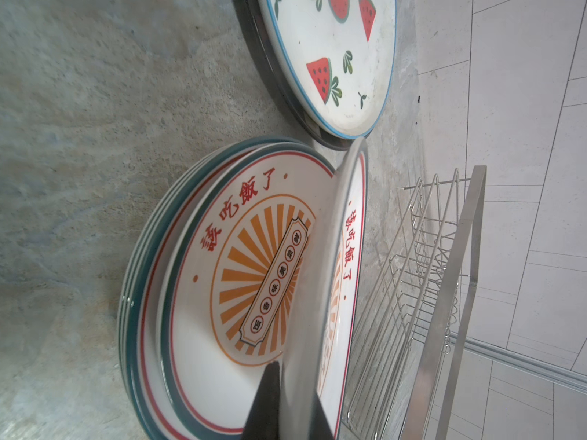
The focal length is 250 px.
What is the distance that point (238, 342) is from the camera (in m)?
0.146

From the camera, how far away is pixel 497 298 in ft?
2.288

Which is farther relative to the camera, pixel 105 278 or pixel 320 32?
pixel 320 32

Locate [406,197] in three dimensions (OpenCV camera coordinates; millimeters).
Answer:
(216, -37, 484)

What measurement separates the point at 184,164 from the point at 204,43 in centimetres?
6.9

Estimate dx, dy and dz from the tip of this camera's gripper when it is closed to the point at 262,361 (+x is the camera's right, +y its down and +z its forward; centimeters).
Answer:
(-1.7, 3.5, 7.3)

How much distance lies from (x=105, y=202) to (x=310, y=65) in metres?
0.166

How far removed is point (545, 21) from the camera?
38.8cm

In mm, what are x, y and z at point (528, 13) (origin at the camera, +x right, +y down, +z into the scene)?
(342, -280, 392)

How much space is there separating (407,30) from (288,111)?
0.322 metres

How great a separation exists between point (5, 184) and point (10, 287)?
0.039m

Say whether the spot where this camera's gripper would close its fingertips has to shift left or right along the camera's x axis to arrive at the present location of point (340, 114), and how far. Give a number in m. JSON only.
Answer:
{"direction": "right", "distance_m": 0.048}

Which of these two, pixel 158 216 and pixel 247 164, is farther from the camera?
pixel 247 164

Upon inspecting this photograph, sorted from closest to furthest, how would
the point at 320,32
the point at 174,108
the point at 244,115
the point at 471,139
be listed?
the point at 174,108 < the point at 244,115 < the point at 320,32 < the point at 471,139

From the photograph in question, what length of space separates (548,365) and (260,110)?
104.4 cm

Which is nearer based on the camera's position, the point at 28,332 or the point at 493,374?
the point at 28,332

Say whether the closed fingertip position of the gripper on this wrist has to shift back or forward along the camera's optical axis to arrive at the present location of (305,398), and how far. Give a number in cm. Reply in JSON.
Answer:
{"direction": "back", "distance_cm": 2.2}

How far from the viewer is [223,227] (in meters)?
0.127

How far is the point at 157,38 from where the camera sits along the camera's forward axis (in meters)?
0.129

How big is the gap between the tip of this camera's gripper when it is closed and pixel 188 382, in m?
0.054

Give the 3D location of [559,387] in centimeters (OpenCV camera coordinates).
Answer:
(74.2, 43.7, 69.2)

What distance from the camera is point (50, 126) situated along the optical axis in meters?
0.100

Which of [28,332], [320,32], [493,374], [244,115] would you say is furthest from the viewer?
[493,374]

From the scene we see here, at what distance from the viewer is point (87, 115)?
0.109 meters

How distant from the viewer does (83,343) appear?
0.364 feet

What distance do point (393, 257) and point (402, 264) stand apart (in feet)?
0.218

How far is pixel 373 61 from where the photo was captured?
0.276 m
